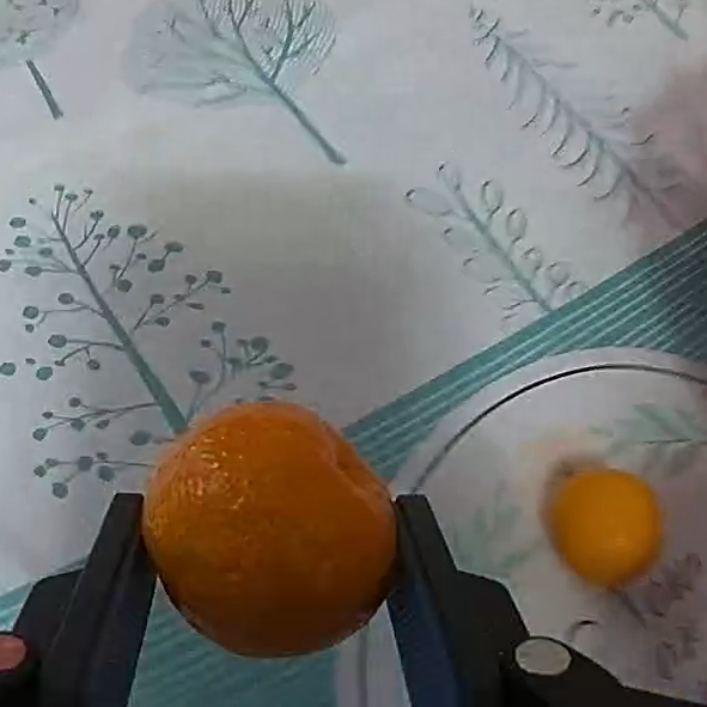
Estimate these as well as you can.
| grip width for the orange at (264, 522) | 3.4 cm |
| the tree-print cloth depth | 27.9 cm |
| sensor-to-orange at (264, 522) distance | 9.5 cm |
